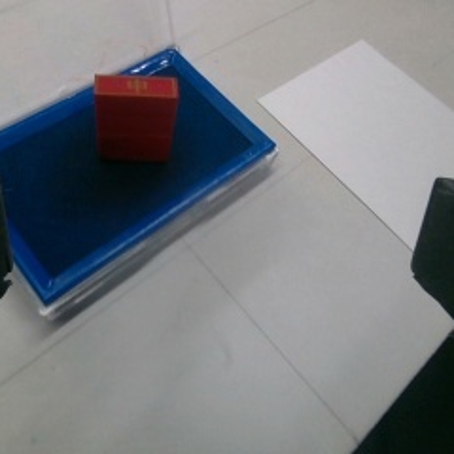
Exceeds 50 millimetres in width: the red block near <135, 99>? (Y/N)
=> N
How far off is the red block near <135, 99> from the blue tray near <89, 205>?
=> 49 millimetres
